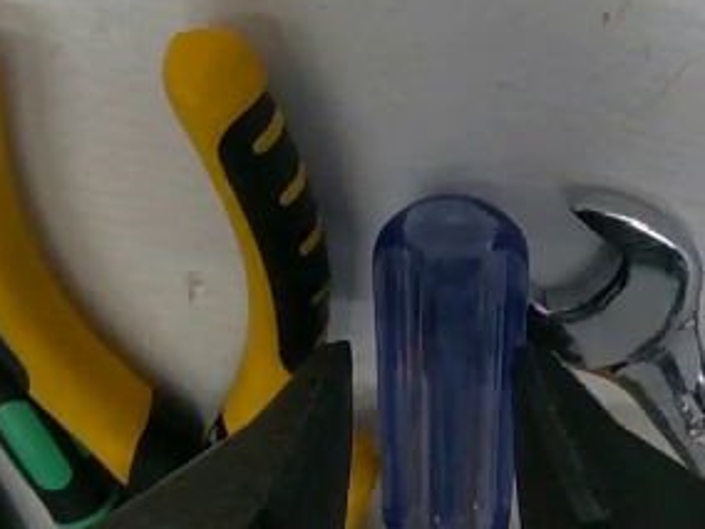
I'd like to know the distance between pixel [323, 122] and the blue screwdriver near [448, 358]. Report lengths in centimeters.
Roughly 4.0 cm.

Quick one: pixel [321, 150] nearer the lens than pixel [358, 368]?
Yes.

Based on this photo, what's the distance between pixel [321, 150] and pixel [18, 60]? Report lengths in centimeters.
Roughly 4.4 cm.

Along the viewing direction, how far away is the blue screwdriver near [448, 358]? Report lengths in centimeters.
Roughly 14.7 cm.

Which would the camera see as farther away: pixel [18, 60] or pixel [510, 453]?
Pixel [510, 453].

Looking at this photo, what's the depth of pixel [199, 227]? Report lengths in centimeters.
Roughly 15.6 cm.

